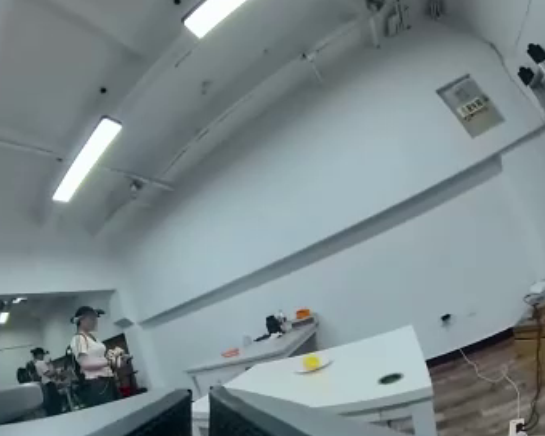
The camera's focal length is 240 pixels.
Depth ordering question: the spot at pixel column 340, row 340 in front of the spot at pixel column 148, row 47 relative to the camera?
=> Nope.
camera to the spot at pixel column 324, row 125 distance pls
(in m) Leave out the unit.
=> 2.57
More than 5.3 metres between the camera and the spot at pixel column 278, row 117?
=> Nope.
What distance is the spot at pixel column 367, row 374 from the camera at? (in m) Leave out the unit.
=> 0.63
